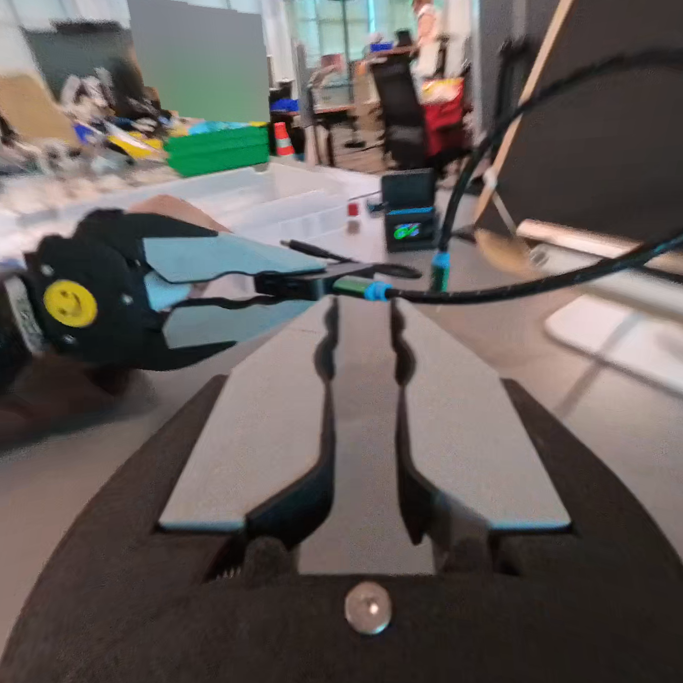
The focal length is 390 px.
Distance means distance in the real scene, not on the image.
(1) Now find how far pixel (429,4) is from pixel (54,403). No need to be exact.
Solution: 604 centimeters
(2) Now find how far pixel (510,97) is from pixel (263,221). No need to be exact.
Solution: 58 centimeters
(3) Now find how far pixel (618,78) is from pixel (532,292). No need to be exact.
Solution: 19 centimeters
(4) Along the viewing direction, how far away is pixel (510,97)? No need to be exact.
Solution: 69 centimeters
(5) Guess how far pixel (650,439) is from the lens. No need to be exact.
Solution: 23 centimeters
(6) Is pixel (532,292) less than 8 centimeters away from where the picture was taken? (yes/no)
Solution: No
